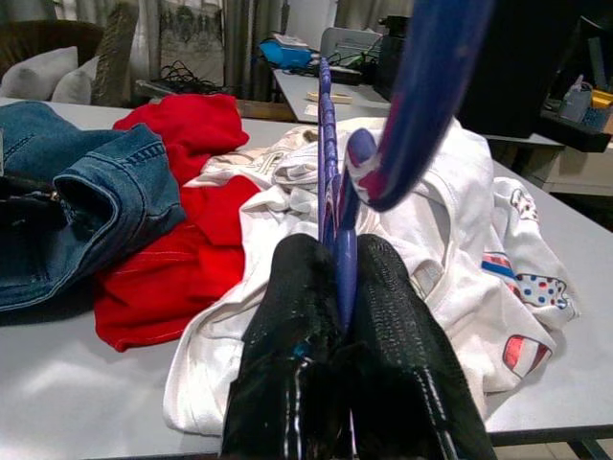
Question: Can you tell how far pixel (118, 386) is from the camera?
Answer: 0.233 meters

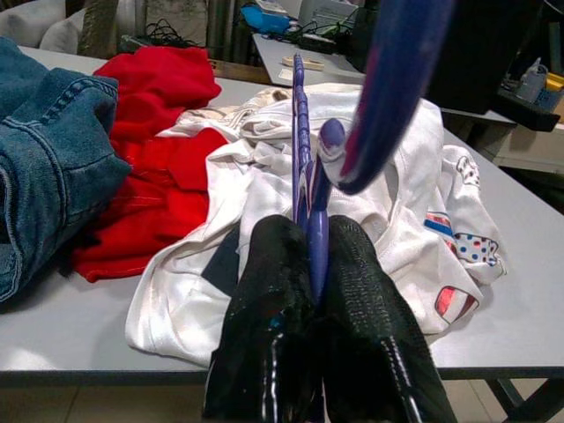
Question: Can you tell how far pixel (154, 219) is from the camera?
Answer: 0.267 meters

